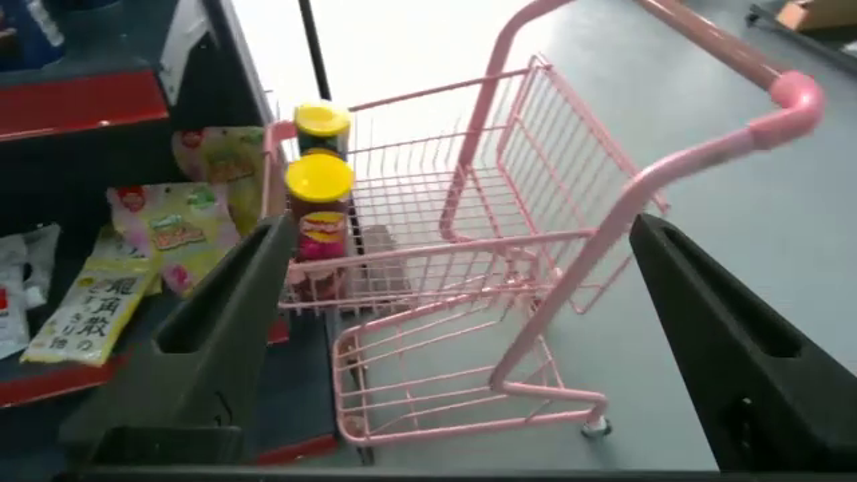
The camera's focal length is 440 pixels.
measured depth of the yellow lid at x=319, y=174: 44.7 cm
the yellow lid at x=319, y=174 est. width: 6.6 cm
